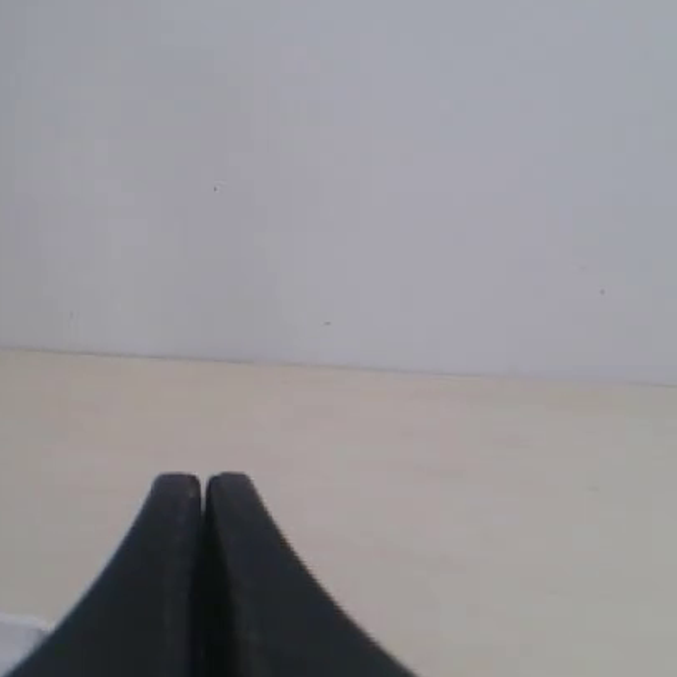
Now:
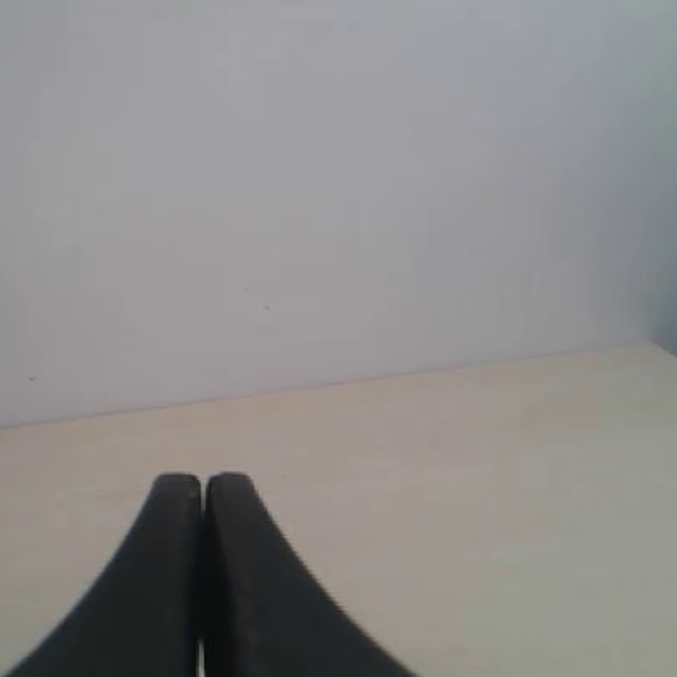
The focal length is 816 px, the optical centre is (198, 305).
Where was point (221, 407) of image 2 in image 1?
[528, 391]
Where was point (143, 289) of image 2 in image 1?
[466, 257]
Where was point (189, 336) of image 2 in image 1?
[507, 312]
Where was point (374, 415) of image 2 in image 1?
out of view
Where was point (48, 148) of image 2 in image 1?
[395, 101]
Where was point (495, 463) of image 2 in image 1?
out of view
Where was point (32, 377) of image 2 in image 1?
[333, 325]
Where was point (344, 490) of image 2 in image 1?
[669, 524]
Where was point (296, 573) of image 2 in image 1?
on the gripper
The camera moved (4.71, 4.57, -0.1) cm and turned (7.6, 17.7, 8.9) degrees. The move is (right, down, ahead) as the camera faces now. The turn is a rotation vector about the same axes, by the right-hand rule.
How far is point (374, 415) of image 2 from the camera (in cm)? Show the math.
Same point in image 1: out of view, so can't triangulate
Depth by eye ≈ 64.3 cm
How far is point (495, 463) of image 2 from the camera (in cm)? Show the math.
Same point in image 1: out of view, so can't triangulate
Depth by eye ≈ 56.2 cm
